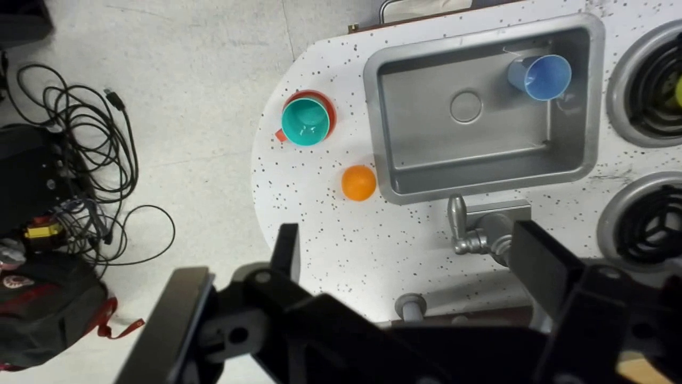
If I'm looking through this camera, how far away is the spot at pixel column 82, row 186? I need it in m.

Looks like 1.096 m.

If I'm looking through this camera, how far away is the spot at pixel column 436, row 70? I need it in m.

Looks like 0.478 m.

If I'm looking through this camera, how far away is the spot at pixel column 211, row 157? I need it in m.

Looks like 1.058 m.

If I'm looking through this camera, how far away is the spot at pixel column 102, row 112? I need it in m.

Looks like 1.027 m.

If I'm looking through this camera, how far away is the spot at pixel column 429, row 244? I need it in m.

Looks like 0.492 m.

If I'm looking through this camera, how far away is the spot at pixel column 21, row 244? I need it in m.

Looks like 1.097 m.

